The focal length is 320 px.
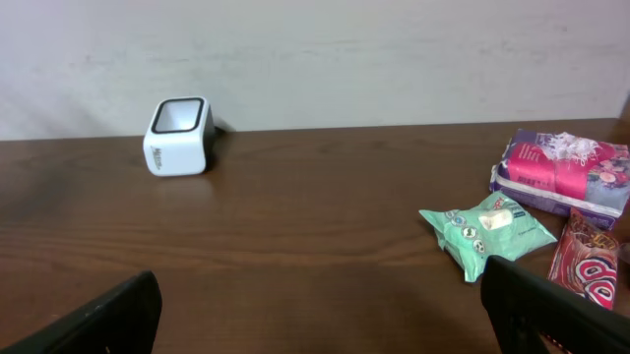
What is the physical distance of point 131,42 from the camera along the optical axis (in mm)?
535

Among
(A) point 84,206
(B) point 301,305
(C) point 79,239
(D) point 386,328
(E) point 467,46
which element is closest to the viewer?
(D) point 386,328

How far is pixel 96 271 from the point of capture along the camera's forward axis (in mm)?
329

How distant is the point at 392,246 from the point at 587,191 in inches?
8.43

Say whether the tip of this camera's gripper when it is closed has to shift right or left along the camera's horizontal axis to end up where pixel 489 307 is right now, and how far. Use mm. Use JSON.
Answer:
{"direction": "right", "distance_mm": 52}

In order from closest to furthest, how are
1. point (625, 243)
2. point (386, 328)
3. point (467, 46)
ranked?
point (386, 328)
point (625, 243)
point (467, 46)

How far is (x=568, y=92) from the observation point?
0.57m

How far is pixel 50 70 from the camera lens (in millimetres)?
563

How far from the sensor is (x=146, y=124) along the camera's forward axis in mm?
615

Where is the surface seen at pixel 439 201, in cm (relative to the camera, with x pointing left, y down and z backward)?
(-16.3, 3.3, -40.7)

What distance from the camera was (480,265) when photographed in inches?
11.18

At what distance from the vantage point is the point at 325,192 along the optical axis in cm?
43.6

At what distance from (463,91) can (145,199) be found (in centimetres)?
55.1

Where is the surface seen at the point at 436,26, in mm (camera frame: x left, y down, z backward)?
(-202, -243, -514)

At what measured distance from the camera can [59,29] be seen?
52.8cm

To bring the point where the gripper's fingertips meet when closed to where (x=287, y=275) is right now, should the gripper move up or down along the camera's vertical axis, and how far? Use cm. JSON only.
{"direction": "down", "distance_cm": 6.4}

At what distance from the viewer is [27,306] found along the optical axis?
0.971 feet

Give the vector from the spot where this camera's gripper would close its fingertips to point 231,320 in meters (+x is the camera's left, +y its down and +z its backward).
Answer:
(0.069, 0.090, -0.180)

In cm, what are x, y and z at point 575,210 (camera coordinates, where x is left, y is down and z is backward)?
(-28.5, 3.8, -34.2)

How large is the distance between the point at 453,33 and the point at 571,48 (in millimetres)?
205

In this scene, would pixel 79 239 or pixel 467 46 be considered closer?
pixel 79 239

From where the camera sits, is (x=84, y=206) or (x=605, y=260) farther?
(x=84, y=206)

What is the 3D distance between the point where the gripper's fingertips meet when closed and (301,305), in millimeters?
207

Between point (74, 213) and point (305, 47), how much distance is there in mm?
420

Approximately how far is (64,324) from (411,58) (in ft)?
1.88

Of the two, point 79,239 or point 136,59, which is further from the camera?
point 136,59

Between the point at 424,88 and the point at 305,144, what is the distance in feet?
0.77
